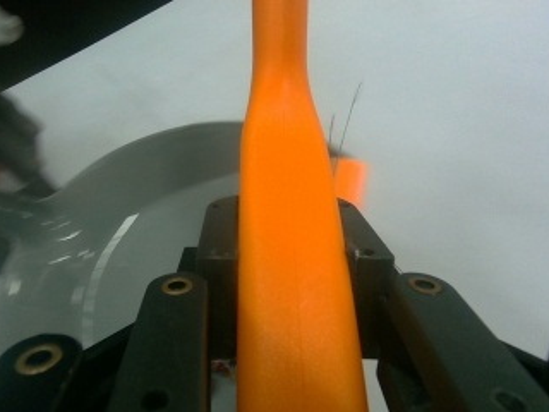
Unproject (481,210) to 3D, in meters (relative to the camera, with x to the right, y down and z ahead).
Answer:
(0.095, 0.002, 0.180)

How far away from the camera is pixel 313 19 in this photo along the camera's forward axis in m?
0.320

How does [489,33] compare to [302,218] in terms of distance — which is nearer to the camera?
[302,218]

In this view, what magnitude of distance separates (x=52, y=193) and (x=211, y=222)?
155 millimetres

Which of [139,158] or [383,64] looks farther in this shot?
[383,64]

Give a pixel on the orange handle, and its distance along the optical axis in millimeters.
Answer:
[294,284], 74 millimeters

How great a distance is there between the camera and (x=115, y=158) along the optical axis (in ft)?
0.668

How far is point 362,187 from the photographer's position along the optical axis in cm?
20.1

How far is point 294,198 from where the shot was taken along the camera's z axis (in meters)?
0.085

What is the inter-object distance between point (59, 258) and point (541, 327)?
22.6 centimetres

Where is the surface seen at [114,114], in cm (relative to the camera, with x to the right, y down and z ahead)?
(-12.9, -7.4, 29.1)

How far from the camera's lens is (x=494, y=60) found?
246 millimetres

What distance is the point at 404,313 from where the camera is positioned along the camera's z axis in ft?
0.221

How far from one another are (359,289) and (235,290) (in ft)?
0.084

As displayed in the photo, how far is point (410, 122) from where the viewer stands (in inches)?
8.84

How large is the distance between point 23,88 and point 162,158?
237 mm

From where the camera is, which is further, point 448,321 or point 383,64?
point 383,64

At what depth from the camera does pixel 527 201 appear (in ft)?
0.588
